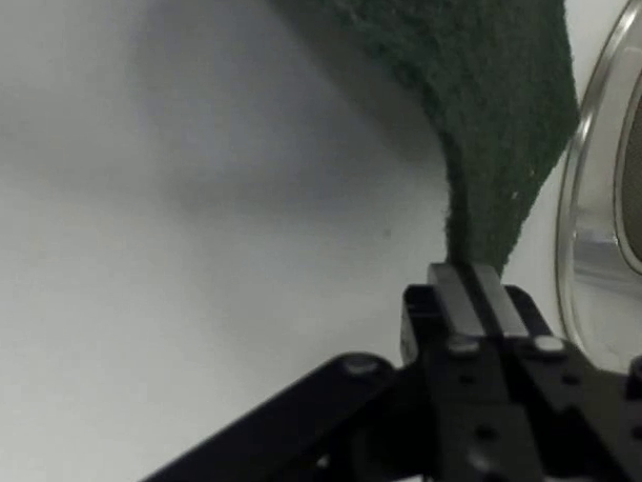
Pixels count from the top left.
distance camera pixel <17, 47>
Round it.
Pixel <17, 47> appears at a camera distance of 0.16 meters.
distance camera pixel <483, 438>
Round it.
Pixel <483, 438> appears at a camera distance of 0.10 meters.
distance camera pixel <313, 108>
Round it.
Pixel <313, 108> appears at a camera distance of 0.21 meters.
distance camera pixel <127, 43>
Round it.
Pixel <127, 43> appears at a camera distance of 0.17 meters.
